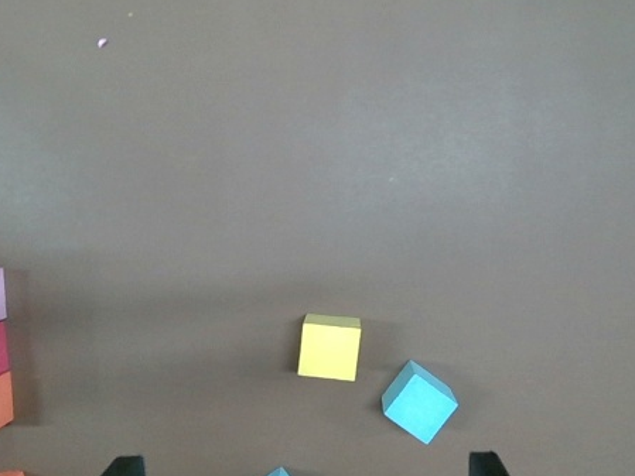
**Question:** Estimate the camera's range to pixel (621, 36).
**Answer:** approximately 61.3 cm

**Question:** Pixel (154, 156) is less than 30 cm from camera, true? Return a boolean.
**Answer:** false

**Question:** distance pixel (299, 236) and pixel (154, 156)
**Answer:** approximately 19.3 cm

